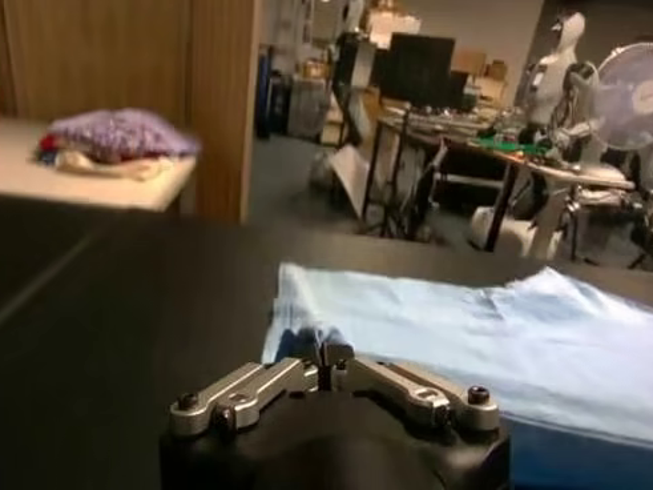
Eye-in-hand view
Looking through the camera, pixel x=400, y=320 is about 0.482 metres away.
In this image, the depth of pixel x=309, y=113 is roughly 6.009 metres.
The nearer to the camera, of pixel x=96, y=19 and pixel x=303, y=85, is pixel x=96, y=19.
Pixel x=285, y=313 lies at roughly 0.454 metres from the camera.
